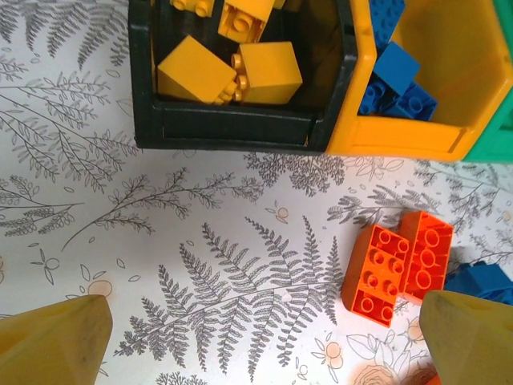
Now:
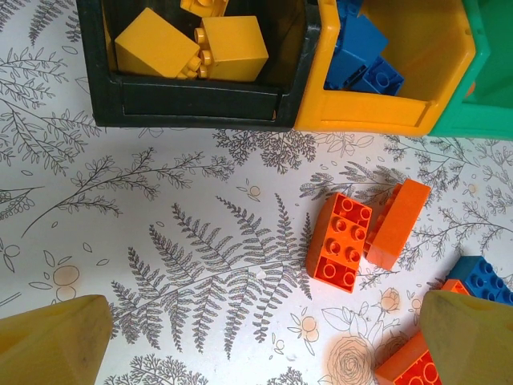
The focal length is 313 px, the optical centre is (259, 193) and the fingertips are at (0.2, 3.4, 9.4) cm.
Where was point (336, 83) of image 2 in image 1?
[369, 109]
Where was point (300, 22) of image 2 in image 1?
[337, 51]
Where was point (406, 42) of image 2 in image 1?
[441, 67]
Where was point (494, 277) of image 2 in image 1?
out of view
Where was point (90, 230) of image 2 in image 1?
[124, 246]
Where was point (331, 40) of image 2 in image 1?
[367, 69]
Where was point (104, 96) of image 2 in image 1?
[146, 121]
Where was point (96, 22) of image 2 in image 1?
[145, 52]
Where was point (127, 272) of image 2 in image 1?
[157, 289]
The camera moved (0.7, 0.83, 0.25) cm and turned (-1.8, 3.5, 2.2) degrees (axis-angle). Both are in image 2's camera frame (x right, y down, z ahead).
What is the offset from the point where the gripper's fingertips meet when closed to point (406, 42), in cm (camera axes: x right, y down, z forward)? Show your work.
Match in image 1: (441, 67)
Lens distortion: small, but the shift is too small to rely on once the turn is undone
Depth ≈ 25.6 cm
Right of the camera ≈ 12.2 cm
Down from the camera ≈ -12.5 cm
From the fingertips = (right, down, depth) − fingertips = (12.2, -12.5, 25.6) − (0.2, 3.4, 9.4) = (12.0, -15.9, 16.2) cm
Is that point where the fingertips would close? no
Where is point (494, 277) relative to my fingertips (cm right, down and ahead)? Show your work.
Match in image 1: out of view, so can't triangulate
Depth ≈ 25.8 cm
Right of the camera ≈ 19.7 cm
Down from the camera ≈ 7.1 cm
From the fingertips = (right, down, depth) − fingertips = (19.7, 7.1, 25.8) − (0.2, 3.4, 9.4) = (19.5, 3.7, 16.4) cm
Is that point where the fingertips would close? no
